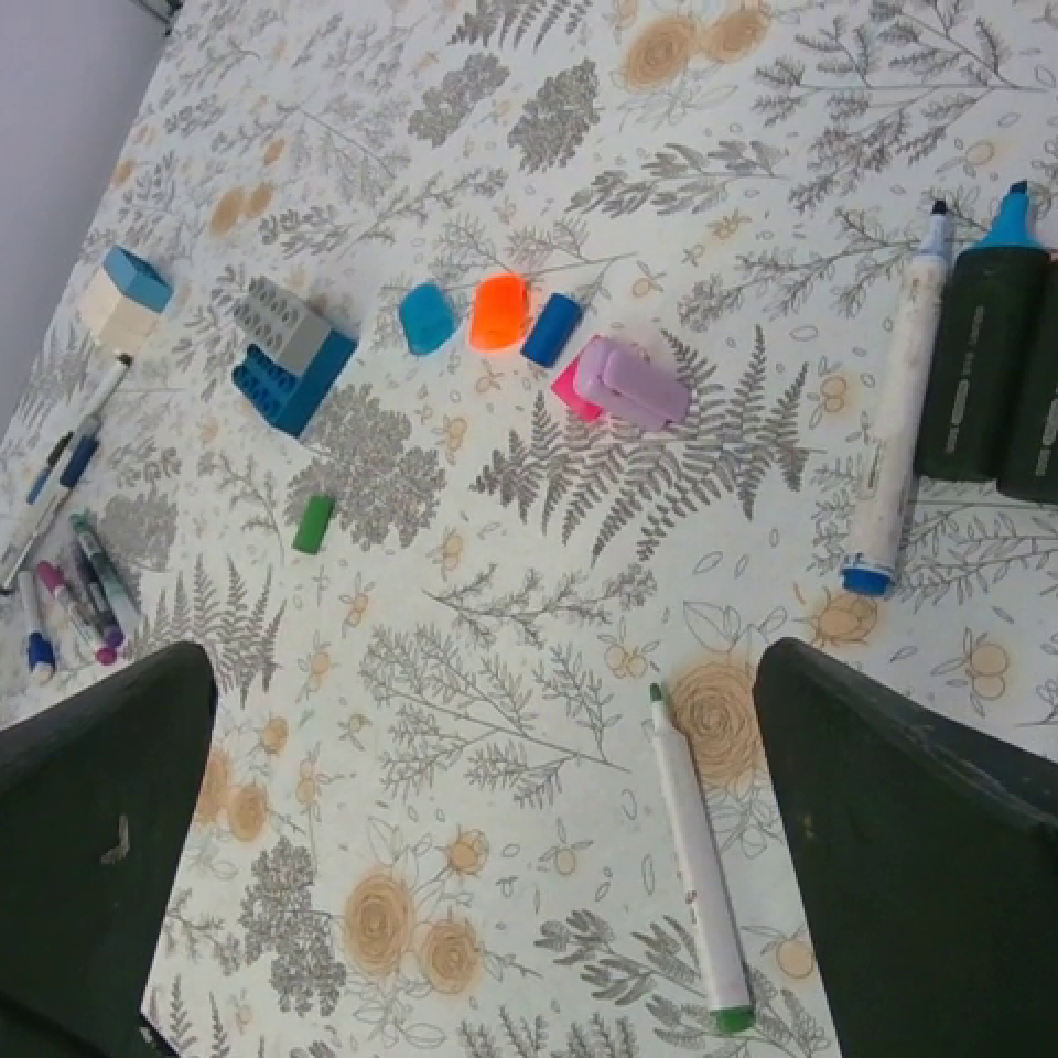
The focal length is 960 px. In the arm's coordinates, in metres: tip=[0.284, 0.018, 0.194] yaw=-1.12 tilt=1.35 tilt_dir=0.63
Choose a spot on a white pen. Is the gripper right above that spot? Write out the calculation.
White pen: at (887, 474)
Spot straight below the gripper: (890, 796)
Gap right in the image ≈ 0.020 m
Gap up in the image ≈ 0.096 m
Image right, in the arm's axes = (cos(yaw), sin(yaw)) = (cos(-1.12), sin(-1.12)) = (0.436, -0.900)
Image up, in the arm's axes = (-sin(yaw), cos(yaw)) = (0.900, 0.436)
Move = gap right × image right + gap up × image up = 0.020 × (0.436, -0.900) + 0.096 × (0.900, 0.436) = (0.095, 0.024) m
Goal = tip + move = (0.284, 0.018) + (0.095, 0.024) = (0.379, 0.042) m
Distance to move = √(0.095² + 0.024²) = 0.098 m
Lined up (within 0.02 m)? 0.098 ≥ 0.02, so no
